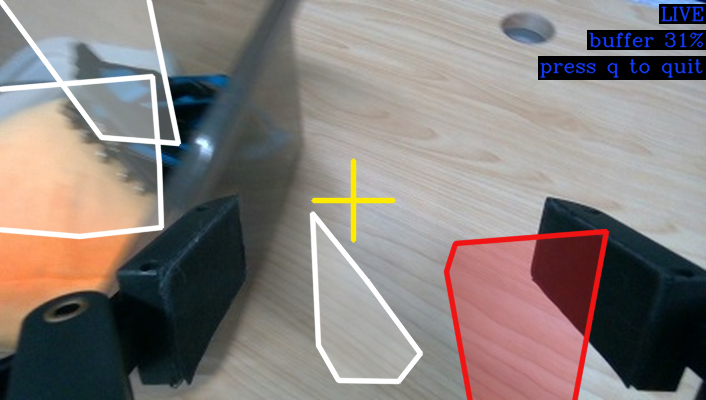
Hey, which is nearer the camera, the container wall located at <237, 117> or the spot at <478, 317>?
the container wall located at <237, 117>
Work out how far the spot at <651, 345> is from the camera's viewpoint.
roughly 65 mm
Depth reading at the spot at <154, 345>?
roughly 65 mm
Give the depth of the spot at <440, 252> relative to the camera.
roughly 233 mm
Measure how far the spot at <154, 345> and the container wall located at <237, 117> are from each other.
roughly 87 mm
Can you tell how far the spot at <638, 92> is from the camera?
roughly 298 mm
